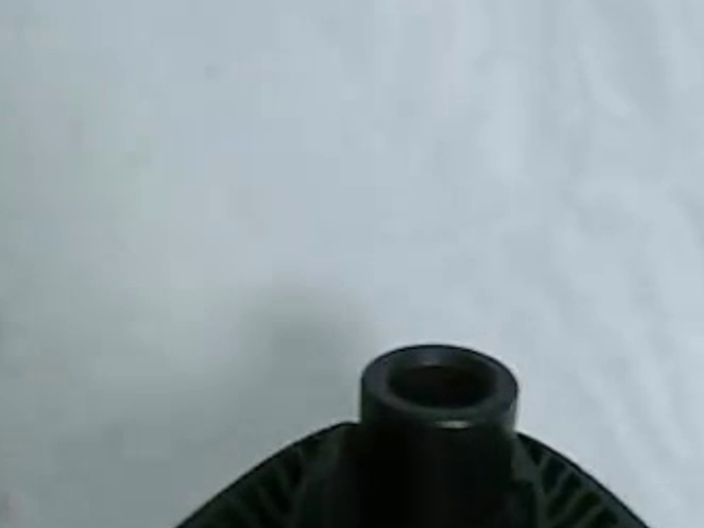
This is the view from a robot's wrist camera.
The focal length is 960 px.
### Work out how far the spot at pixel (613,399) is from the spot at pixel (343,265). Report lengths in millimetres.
About 48 mm.

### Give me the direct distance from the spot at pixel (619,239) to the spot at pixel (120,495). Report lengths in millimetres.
About 89 mm.

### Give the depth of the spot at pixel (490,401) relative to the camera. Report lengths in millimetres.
About 119 mm.

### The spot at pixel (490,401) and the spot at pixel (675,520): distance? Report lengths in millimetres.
About 45 mm.

